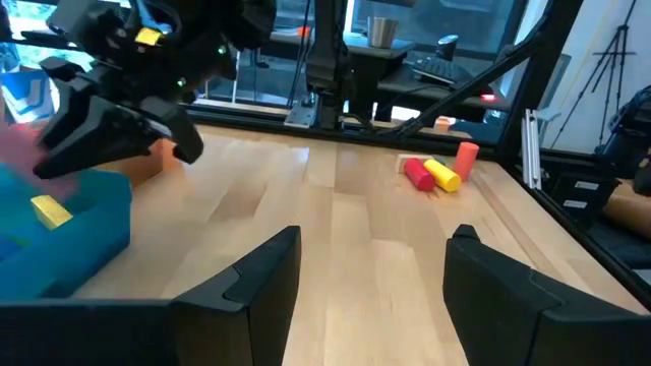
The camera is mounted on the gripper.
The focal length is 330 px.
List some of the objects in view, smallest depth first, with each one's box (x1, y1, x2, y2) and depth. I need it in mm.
1. blue fabric bin: [0, 164, 132, 301]; 240 mm
2. yellow block: [31, 195, 72, 231]; 289 mm
3. yellow cylinder: [424, 160, 462, 192]; 498 mm
4. red cylinder: [404, 159, 435, 191]; 517 mm
5. red cylinder: [453, 142, 479, 181]; 533 mm
6. wooden block: [396, 154, 433, 174]; 541 mm
7. metal cup: [367, 17, 399, 49]; 928 mm
8. black keyboard: [413, 57, 473, 84]; 1001 mm
9. black tripod: [550, 0, 637, 148]; 2703 mm

